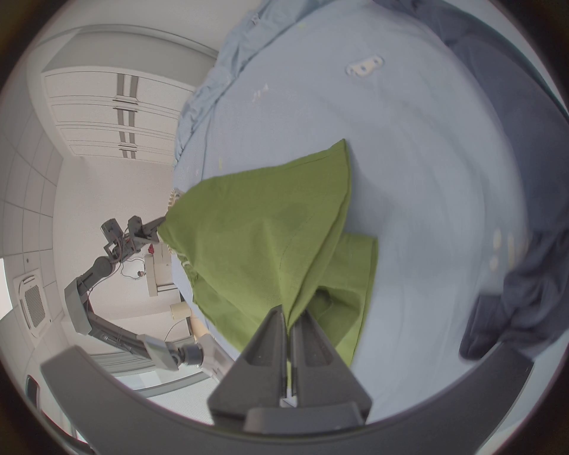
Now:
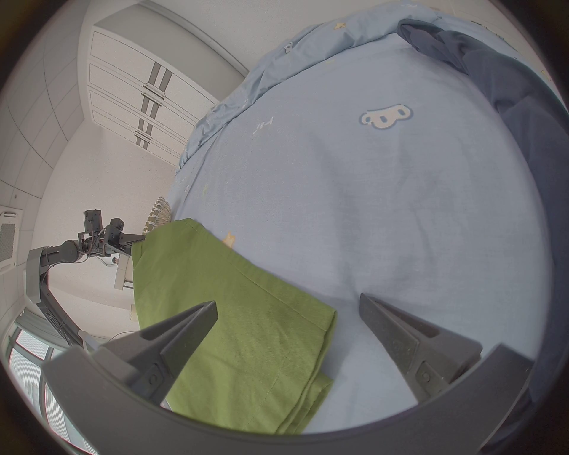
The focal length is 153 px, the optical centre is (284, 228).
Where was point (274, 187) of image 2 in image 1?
[293, 136]
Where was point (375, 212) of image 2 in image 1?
[372, 131]
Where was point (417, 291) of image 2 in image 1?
[411, 168]
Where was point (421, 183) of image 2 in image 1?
[397, 106]
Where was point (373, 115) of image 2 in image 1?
[354, 66]
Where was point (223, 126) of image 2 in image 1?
[212, 106]
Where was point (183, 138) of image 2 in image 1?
[169, 133]
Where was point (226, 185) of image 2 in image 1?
[244, 151]
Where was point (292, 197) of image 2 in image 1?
[310, 138]
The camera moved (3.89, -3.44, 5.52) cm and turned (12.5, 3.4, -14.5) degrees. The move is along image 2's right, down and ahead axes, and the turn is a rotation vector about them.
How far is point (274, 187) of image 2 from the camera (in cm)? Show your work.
Match in image 1: (293, 136)
Lens distortion: too large to triangulate
Estimated depth ≈ 17.4 cm
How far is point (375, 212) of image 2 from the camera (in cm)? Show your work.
Match in image 1: (372, 131)
Lens distortion: too large to triangulate
Estimated depth ≈ 9.7 cm
